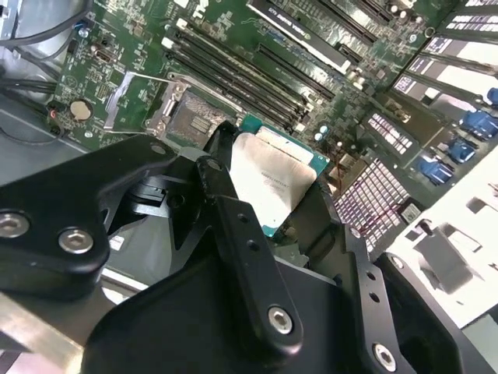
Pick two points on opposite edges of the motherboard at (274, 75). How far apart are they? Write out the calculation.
True size: about 33.8 cm
Opposite edges: (61, 75), (398, 75)
Size in pixels = 398 - 61 = 337 px
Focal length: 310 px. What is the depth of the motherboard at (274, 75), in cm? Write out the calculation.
Distance from the camera = focal length * true size / size in pixels = 310 * 33.8 / 337 = 31.1 cm
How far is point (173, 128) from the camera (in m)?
0.330
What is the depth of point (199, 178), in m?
0.107
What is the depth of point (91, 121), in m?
0.329
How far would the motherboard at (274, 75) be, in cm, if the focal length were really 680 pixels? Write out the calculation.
Distance from the camera = focal length * true size / size in pixels = 680 * 33.8 / 337 = 68.2 cm
